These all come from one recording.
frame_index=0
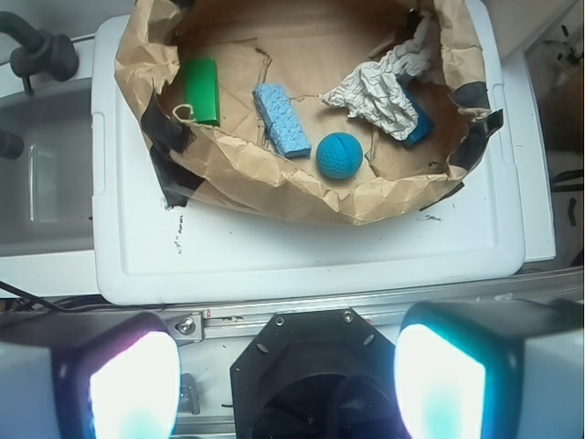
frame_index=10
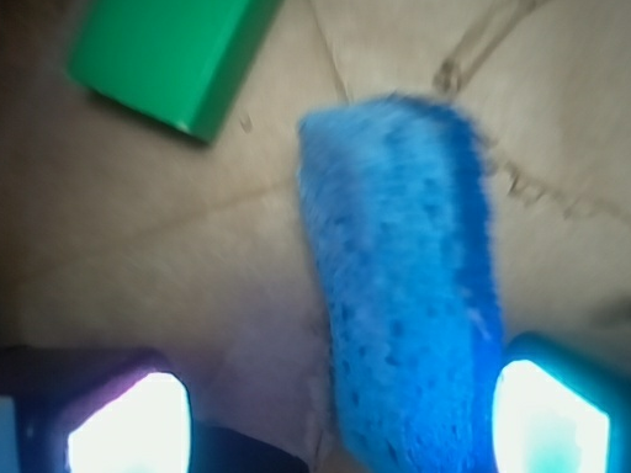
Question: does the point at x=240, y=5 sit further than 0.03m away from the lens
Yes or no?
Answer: Yes

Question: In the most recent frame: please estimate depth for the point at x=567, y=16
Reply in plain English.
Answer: The depth at the point at x=567, y=16 is 0.089m.

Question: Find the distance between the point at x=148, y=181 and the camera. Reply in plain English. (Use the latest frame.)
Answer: The camera is separated from the point at x=148, y=181 by 0.092m.

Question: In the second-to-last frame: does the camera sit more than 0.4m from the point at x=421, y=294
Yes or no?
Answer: No

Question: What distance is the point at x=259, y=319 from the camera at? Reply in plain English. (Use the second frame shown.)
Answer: The point at x=259, y=319 lies at roughly 0.093m from the camera.

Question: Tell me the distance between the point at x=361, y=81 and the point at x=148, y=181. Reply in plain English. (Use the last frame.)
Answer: The point at x=148, y=181 lies at a distance from the point at x=361, y=81 of about 0.054m.

